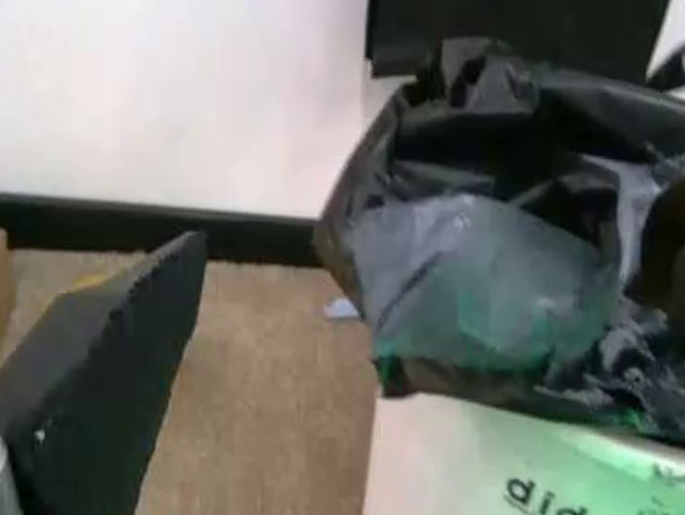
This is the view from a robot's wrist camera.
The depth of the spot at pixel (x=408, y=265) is 230mm.
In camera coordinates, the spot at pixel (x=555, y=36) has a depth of 584mm.
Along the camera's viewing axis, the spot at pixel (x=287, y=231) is 683mm out.
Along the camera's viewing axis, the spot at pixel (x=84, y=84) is 584mm out.
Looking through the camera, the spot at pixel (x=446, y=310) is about 227mm away.
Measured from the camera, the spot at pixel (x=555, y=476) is 286mm away.
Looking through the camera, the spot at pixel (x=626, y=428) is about 256mm away.
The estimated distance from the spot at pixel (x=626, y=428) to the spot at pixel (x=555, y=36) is 411mm.
